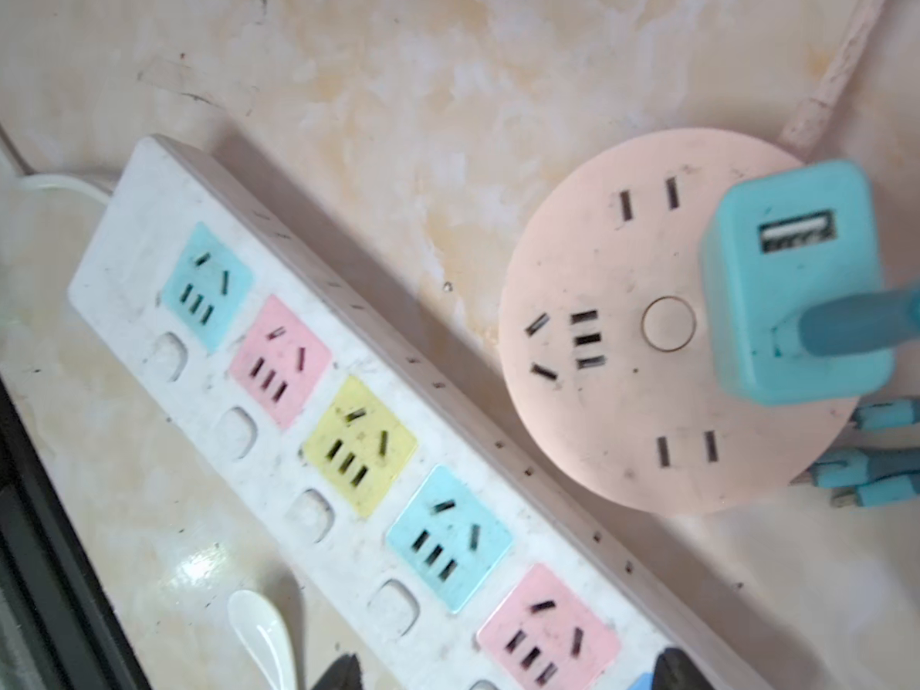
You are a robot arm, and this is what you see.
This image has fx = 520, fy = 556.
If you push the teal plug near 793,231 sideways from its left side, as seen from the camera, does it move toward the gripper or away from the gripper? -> Away from the gripper
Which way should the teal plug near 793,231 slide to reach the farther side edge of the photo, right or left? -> Left
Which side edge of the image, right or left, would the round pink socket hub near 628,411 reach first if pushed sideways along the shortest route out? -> Right
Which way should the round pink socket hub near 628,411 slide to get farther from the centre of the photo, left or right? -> Right
